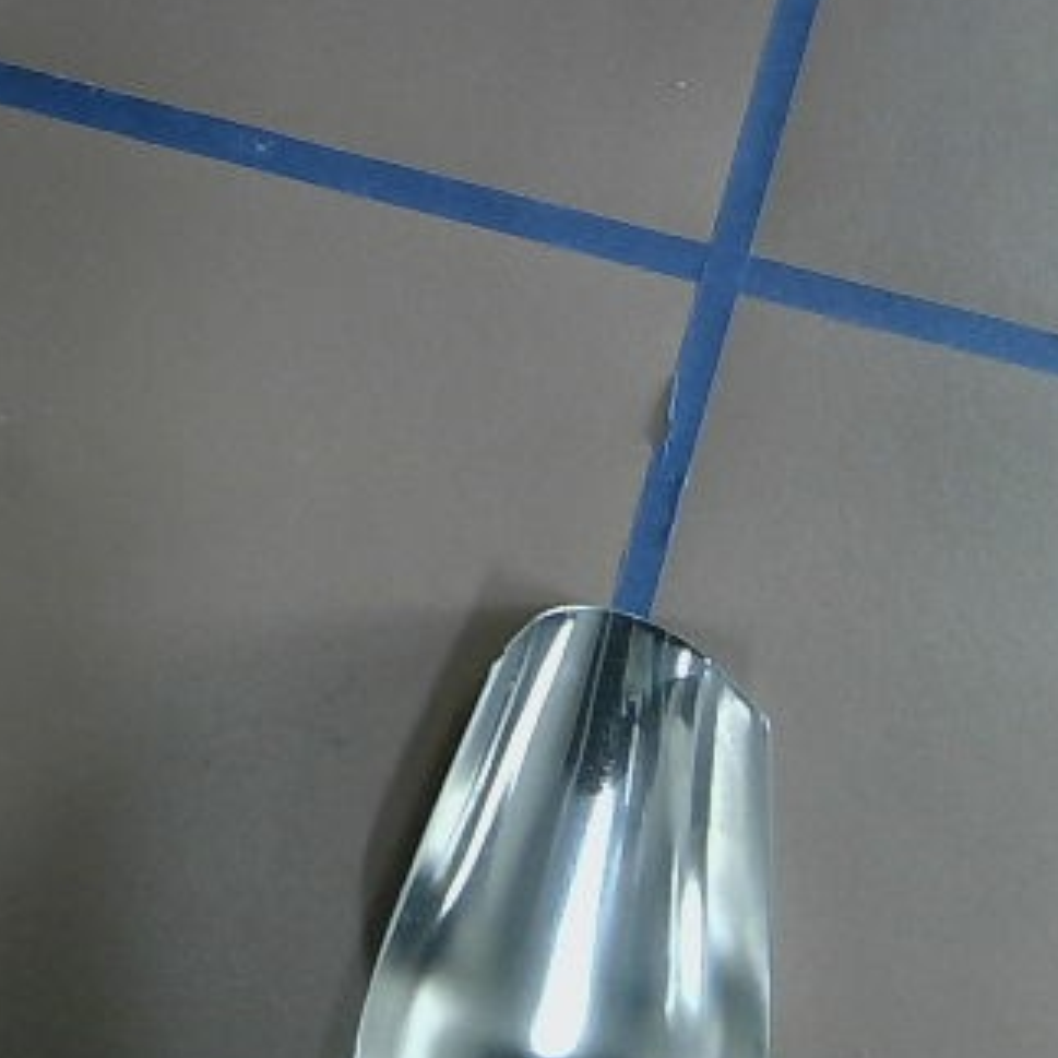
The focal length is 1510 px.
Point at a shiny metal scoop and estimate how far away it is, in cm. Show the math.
Location: (581, 944)
Opposite edges: (417, 854), (768, 854)
Size in the image = 768 − 417 = 351 px
True size ≈ 8.7 cm
Distance from the camera = focal length × true size / size in the image = 1510 × 8.7 / 351 = 37.4 cm
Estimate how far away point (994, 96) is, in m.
0.373
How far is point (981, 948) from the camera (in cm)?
38.4
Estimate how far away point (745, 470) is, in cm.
37.6
